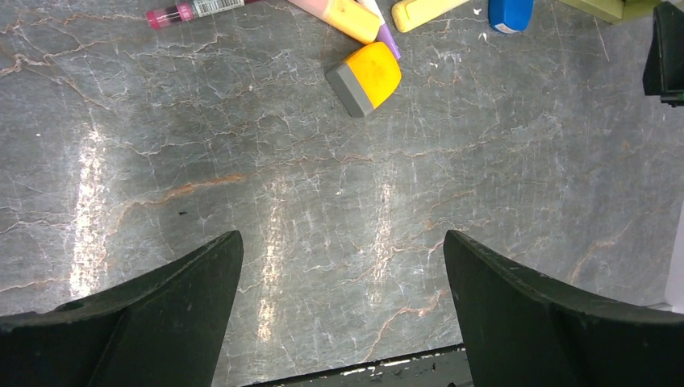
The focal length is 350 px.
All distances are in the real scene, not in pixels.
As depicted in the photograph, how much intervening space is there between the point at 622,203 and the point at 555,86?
0.26 meters

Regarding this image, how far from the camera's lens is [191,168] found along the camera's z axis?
0.776 ft

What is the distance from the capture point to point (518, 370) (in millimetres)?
86

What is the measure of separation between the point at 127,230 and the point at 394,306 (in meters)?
0.24

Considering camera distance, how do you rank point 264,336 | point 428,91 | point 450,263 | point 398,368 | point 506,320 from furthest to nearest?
point 398,368, point 428,91, point 264,336, point 450,263, point 506,320

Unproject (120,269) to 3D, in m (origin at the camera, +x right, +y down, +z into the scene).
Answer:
(-0.147, 0.049, 0.224)

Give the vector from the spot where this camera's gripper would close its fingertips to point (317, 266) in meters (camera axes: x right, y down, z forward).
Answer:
(-0.023, 0.042, 0.143)

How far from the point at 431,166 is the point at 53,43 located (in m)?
0.29

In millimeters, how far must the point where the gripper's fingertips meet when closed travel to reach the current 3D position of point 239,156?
134

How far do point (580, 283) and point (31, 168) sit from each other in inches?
24.52

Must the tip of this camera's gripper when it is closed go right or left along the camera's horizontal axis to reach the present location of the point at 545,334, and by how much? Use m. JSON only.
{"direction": "right", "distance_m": 0.044}

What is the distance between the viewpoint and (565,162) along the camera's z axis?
1.467ft

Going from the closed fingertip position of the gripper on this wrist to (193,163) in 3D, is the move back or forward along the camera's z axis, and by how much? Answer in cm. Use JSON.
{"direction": "forward", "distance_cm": 8.7}

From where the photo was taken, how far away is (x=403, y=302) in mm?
345

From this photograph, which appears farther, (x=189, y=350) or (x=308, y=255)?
(x=308, y=255)

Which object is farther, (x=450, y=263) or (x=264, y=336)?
(x=264, y=336)

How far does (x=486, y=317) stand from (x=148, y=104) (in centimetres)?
22.5

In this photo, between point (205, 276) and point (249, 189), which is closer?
point (205, 276)

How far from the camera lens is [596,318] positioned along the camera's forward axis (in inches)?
2.37

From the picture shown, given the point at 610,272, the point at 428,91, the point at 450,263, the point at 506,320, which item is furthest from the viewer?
the point at 610,272

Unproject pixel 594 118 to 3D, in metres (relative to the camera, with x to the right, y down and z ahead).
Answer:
(0.333, -0.102, 0.465)

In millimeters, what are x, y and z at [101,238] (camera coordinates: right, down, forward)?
(-155, 27, 217)

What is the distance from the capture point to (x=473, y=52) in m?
0.34

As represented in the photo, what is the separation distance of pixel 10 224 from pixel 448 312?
368 millimetres

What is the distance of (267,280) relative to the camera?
0.896ft

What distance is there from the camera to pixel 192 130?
9.20 inches

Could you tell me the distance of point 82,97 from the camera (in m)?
0.20
